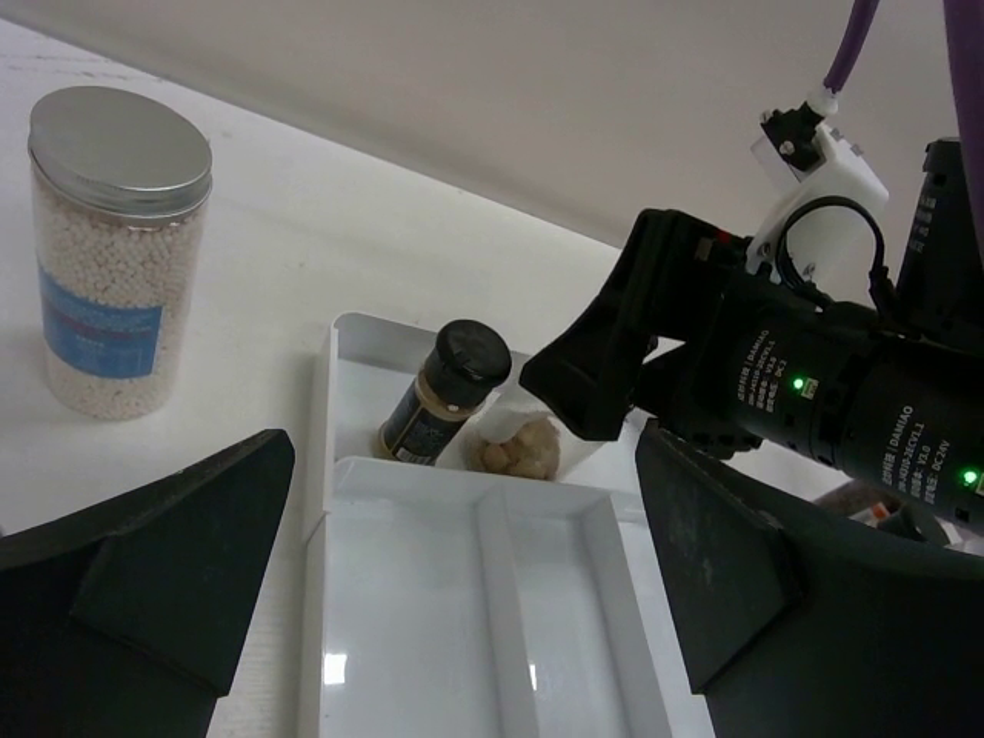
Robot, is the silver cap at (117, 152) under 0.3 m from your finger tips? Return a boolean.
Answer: True
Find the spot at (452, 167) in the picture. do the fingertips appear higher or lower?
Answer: Lower
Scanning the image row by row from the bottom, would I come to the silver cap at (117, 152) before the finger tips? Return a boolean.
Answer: False
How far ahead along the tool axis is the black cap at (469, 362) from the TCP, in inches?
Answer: 4.3
